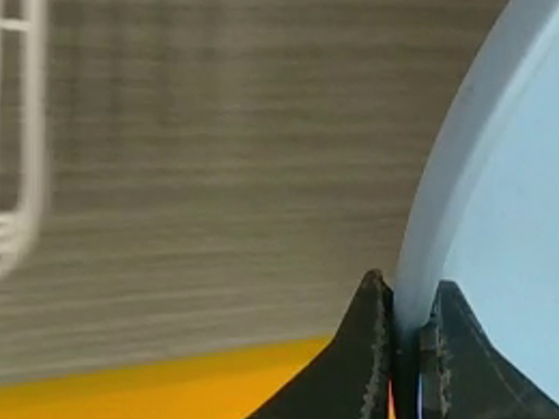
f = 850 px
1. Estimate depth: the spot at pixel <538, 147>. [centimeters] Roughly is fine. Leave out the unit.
14
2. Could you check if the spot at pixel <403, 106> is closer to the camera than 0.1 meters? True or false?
false
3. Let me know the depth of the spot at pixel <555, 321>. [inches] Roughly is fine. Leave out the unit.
7
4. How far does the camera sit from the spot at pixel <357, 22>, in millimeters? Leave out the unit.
320
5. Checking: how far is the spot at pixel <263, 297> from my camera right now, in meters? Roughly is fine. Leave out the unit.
0.32
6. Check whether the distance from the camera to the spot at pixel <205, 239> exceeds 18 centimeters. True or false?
true
